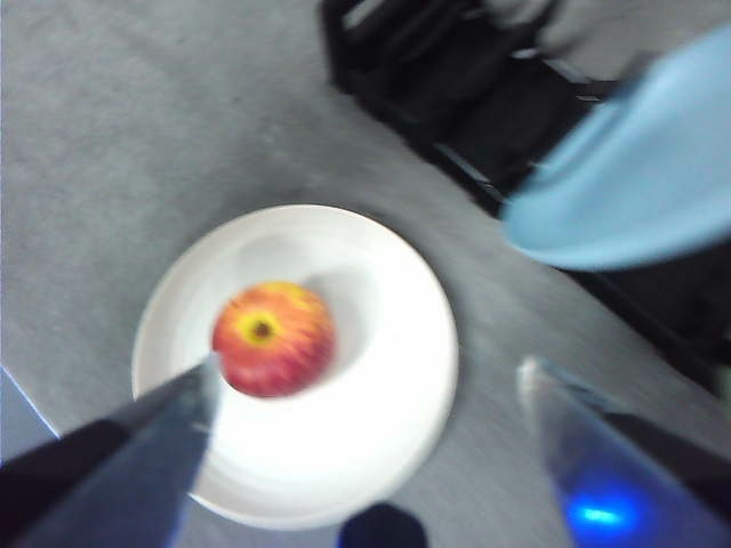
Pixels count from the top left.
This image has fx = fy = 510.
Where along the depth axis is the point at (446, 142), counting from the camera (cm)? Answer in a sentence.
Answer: The camera sees the point at (446, 142) at a depth of 35.3 centimeters.
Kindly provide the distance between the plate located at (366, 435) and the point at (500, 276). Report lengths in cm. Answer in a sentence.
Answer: The distance of the plate located at (366, 435) from the point at (500, 276) is about 13.9 centimeters.
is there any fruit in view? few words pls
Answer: yes, there is
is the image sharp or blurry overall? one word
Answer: Blurry
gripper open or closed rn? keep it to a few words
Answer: open, jaws apart
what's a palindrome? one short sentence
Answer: A palindrome is a word or phrase that reads the same backwards as forwards.
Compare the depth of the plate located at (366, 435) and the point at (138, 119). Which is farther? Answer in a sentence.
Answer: Seen from the camera, of the plate located at (366, 435) and the point at (138, 119) the further one is the point at (138, 119).
